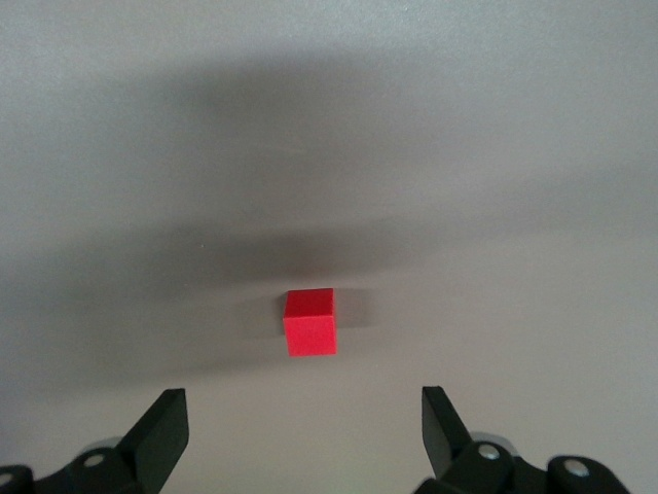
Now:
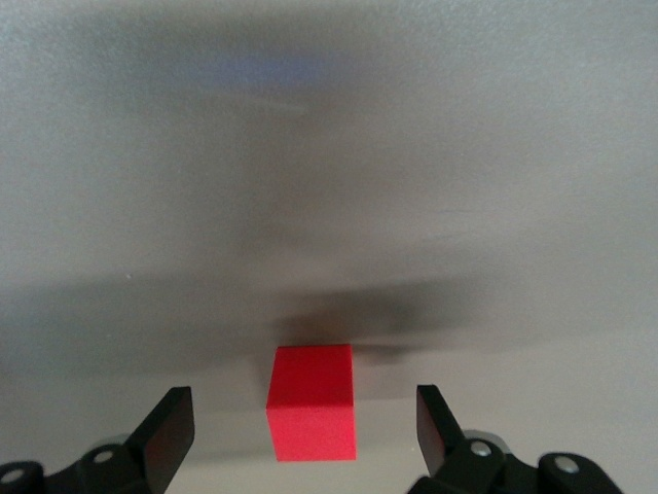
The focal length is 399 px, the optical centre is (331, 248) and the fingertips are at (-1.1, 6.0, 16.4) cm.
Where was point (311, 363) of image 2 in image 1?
[310, 297]
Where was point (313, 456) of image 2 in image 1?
[311, 351]
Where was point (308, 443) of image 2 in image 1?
[308, 341]
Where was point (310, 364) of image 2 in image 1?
[309, 297]
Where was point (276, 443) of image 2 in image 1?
[288, 341]
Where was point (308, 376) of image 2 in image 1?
[308, 303]
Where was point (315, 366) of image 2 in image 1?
[312, 299]
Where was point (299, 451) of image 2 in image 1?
[302, 348]
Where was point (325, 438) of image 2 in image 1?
[318, 338]
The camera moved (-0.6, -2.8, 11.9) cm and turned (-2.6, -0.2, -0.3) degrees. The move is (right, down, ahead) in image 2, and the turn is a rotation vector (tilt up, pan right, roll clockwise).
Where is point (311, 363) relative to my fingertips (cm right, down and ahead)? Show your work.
In image 1: (310, 297)
Lens distortion: small
With the camera's turn undone = (310, 297) rotated by (2.6, 0.2, 0.3) degrees = (311, 279)
Parallax in y = 279 - 363 = -84 px
Pixels from centre = 279 - 248 = 31 px
Depth = (focal length * move down - pixels from centre * move ahead) / parallax = (399 * (-2.8) - 31 * 11.9) / (-84) = (-1117.2 - 368.9) / (-84) = -1486.1 / (-84) = 17.7 cm
Right of the camera = (x - centre x) * depth / focal length = (311 - 331) * 17.7 / 399 = -0.9 cm
Down from the camera = (y - centre y) * depth / focal length = (363 - 248) * 17.7 / 399 = 5.1 cm
From the fingertips = (right, down, depth) - fingertips = (-0.9, 5.1, 17.7) - (-1.1, 6.0, 16.4) = (0.2, -0.9, 1.3) cm
Is that point where the fingertips would close? maybe
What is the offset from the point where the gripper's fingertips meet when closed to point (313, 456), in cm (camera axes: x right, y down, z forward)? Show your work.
In image 1: (311, 351)
Lens distortion: small
With the camera's turn undone = (311, 351) rotated by (2.6, 0.2, 0.3) degrees = (312, 332)
Parallax in y = 332 - 456 = -124 px
Pixels from centre = 332 - 248 = 84 px
Depth = (focal length * move down - pixels from centre * move ahead) / parallax = (399 * (-2.8) - 84 * 11.9) / (-124) = (-1117.2 - 999.6) / (-124) = -2116.8 / (-124) = 17.1 cm
Right of the camera = (x - centre x) * depth / focal length = (313 - 331) * 17.1 / 399 = -0.8 cm
Down from the camera = (y - centre y) * depth / focal length = (456 - 248) * 17.1 / 399 = 8.9 cm
From the fingertips = (right, down, depth) - fingertips = (-0.8, 8.9, 17.1) - (-1.1, 6.0, 16.4) = (0.3, 2.9, 0.7) cm
Is that point where the fingertips would close? no
